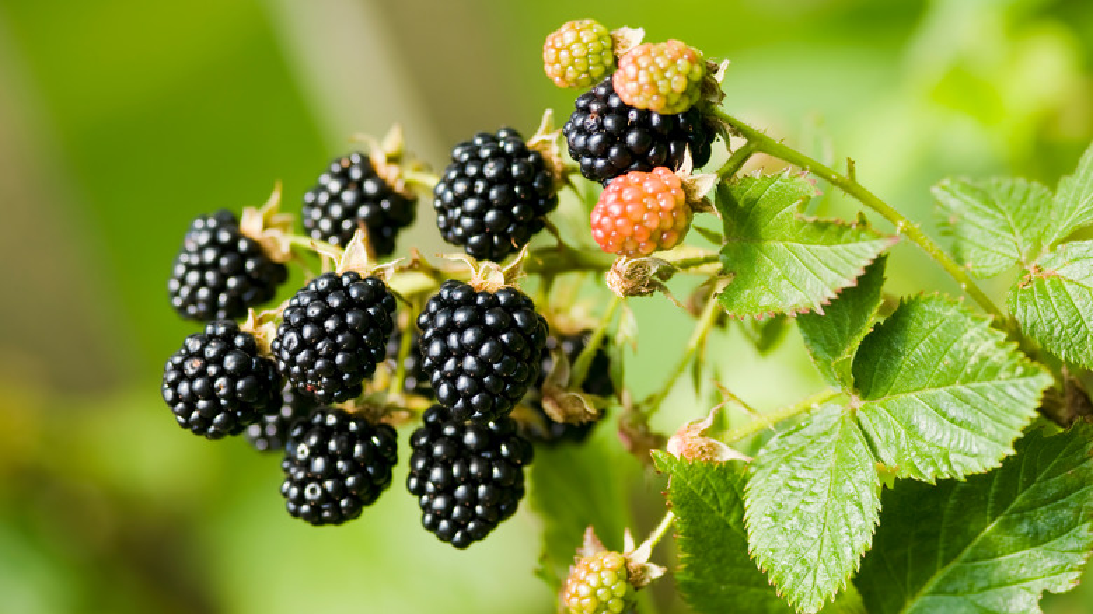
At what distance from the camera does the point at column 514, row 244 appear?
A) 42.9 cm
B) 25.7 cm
B
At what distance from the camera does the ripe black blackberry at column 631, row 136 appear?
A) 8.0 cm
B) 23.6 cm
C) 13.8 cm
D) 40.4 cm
B
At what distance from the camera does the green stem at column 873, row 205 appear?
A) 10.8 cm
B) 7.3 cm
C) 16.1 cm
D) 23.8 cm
D
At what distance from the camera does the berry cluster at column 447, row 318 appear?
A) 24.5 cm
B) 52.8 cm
A
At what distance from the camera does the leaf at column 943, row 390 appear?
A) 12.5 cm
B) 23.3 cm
B
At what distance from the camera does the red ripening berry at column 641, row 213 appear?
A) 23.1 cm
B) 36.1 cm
A
